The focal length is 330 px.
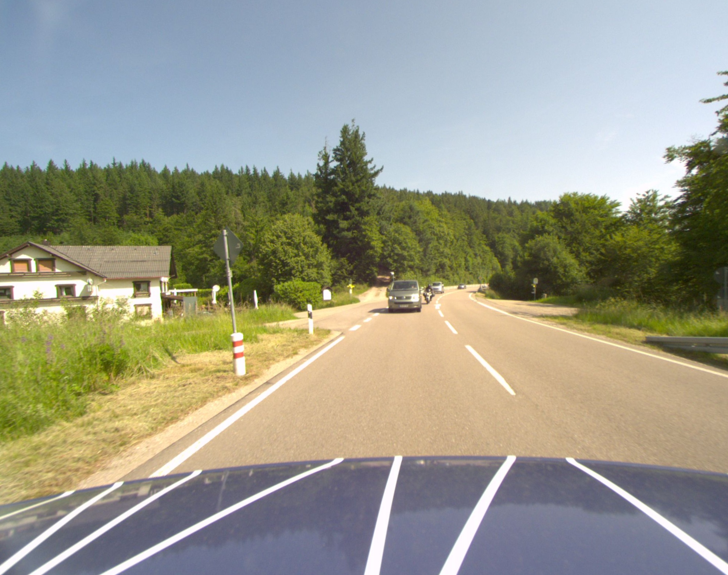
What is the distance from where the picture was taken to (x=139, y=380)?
6.69 meters

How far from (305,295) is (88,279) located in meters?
22.4

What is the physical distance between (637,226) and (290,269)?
4389cm

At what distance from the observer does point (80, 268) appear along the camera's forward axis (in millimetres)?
38597

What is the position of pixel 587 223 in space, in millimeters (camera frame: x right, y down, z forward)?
(31243, -8875, 43447)

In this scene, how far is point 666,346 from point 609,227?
49827 mm

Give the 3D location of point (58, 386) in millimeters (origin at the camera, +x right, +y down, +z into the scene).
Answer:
(-4352, 1431, 5340)

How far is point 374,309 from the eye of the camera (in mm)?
24251

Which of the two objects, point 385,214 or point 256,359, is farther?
point 385,214

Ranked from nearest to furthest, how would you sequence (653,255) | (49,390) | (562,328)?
(49,390) → (562,328) → (653,255)

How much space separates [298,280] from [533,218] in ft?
140

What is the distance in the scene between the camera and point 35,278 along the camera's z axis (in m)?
37.4

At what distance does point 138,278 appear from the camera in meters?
40.2

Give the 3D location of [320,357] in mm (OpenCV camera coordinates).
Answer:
(-984, 1684, 8159)

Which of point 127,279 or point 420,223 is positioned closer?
point 127,279

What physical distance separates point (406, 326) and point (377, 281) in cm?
4796

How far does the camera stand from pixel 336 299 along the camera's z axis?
42482 millimetres

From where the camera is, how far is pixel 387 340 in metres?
10.2

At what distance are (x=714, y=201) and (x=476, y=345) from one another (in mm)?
13850

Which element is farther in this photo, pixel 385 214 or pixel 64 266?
pixel 385 214

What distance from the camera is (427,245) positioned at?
72881mm

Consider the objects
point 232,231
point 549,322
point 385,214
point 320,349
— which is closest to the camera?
point 320,349

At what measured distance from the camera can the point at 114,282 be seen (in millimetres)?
39570
